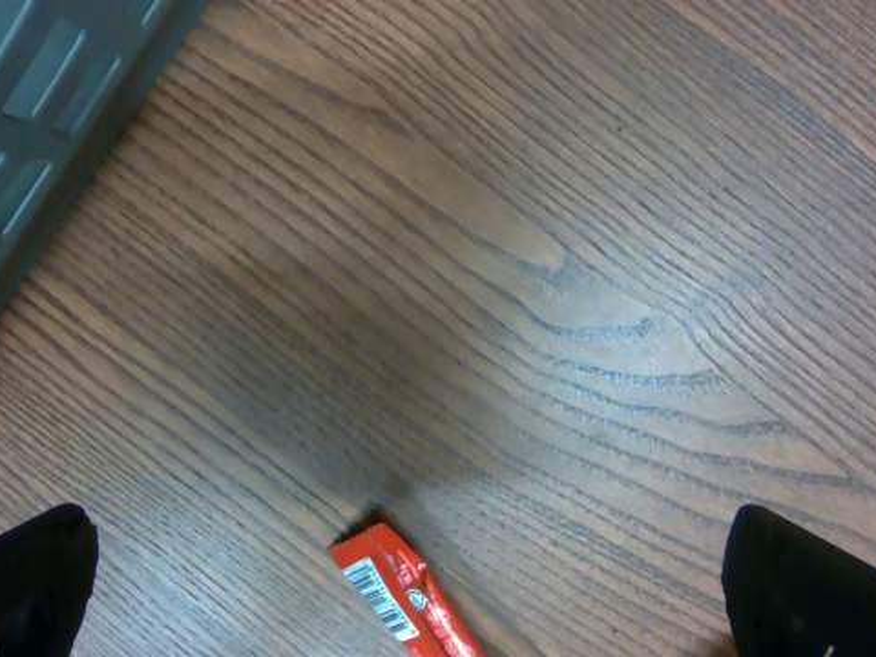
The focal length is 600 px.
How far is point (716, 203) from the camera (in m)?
0.21
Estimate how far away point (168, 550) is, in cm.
23.1
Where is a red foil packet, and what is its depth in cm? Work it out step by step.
Position in the image: (385, 568)
Edges: (382, 621), (433, 580)
Apparent span = √((433 - 382)² + (621 - 580)²) = 65 px
Actual span ≈ 2.5 cm
Depth = focal length × actual span / apparent span = 600 × 2.5 / 65 = 23.1 cm
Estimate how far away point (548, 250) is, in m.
0.22
